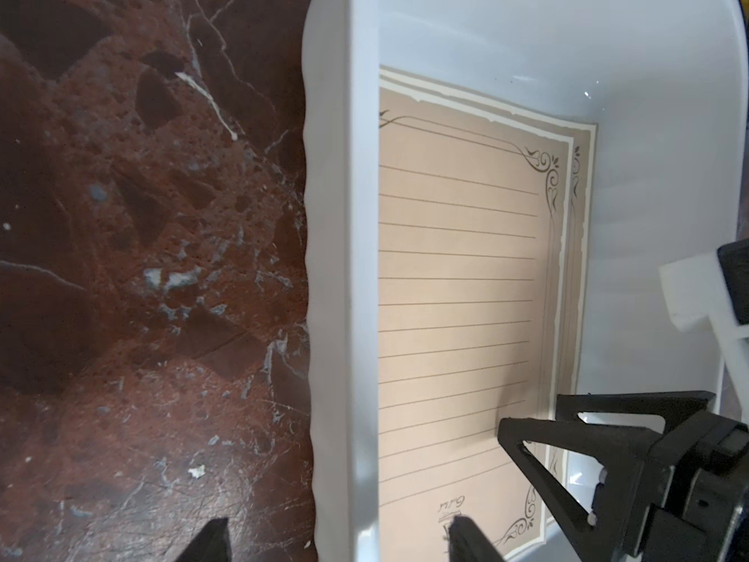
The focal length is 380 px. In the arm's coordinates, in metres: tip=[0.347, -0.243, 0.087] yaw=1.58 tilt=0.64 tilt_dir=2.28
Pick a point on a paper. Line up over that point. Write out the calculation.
Paper: at (485, 171)
Spot straight below the gripper: (252, 440)
Offset right in the image ≈ 0.128 m
Offset up in the image ≈ 0.121 m
Image right, in the arm's axes = (cos(yaw), sin(yaw)) = (cos(1.58), sin(1.58)) = (-0.009, 1.000)
Image up, in the arm's axes = (-sin(yaw), cos(yaw)) = (-1.000, -0.009)
Move = offset right · image right + offset up · image up = 0.128 · (-0.009, 1.000) + 0.121 · (-1.000, -0.009) = (-0.122, 0.127) m
Target = tip + move = (0.347, -0.243) + (-0.122, 0.127) = (0.225, -0.116) m
Distance to move = √((-0.122)² + 0.127²) = 0.176 m
Lined up already (within 0.02 m)? 0.176 ≥ 0.02, so no
